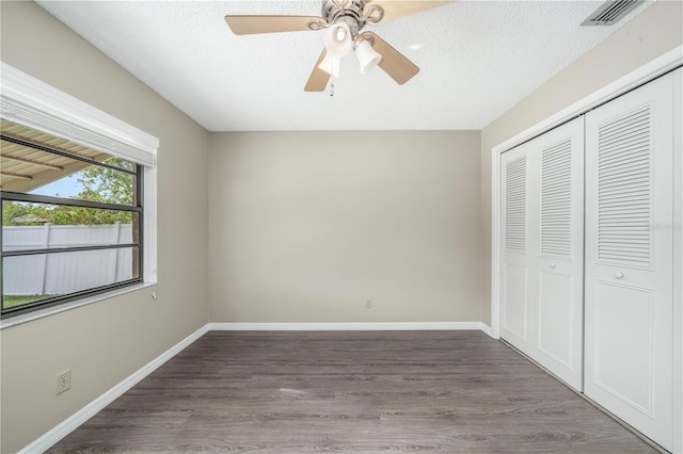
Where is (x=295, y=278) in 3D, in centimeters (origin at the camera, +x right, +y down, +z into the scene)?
(-59, 65, 376)

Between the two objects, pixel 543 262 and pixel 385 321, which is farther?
pixel 385 321

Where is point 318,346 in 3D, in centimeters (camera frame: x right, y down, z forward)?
(-25, 129, 320)

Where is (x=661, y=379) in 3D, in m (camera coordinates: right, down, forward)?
(1.82, 0.87, 1.70)

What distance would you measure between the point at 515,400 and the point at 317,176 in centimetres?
294

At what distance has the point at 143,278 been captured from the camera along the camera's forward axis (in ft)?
8.79

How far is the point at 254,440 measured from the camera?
5.91 ft

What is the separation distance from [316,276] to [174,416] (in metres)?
2.03

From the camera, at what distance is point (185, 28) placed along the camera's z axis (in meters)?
1.83

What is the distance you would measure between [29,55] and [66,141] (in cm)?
48

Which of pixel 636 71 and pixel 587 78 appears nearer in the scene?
pixel 636 71

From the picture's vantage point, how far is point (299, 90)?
2.63m

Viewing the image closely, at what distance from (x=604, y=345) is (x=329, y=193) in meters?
2.88

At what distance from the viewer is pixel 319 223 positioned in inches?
148

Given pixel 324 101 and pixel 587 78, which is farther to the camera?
pixel 324 101

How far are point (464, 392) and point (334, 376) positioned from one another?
3.42 ft

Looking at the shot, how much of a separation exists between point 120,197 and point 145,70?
102cm

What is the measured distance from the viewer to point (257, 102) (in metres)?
2.90

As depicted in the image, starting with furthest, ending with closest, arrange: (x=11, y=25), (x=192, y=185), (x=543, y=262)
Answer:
(x=192, y=185) > (x=543, y=262) > (x=11, y=25)

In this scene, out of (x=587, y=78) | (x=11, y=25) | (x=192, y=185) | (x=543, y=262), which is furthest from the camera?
(x=192, y=185)

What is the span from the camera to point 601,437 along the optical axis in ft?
5.98

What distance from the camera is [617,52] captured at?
6.28 feet

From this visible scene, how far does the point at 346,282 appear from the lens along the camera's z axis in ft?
12.3
